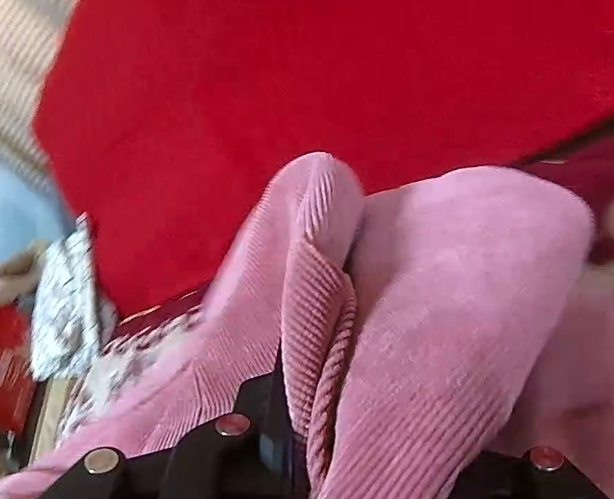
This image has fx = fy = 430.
For this image, is the camera closer to the spot at [581, 113] or not, when compared with the spot at [264, 161]?
Yes.

Tell me the distance between the camera and the spot at [240, 107]. Give it in metres. Leave out the unit.
0.460

Please compare the spot at [477, 323] and the spot at [474, 59] and say which is nearer to the camera.
spot at [477, 323]

Looking at this photo, is the spot at [564, 123] farther from the camera than the spot at [216, 72]?
No.

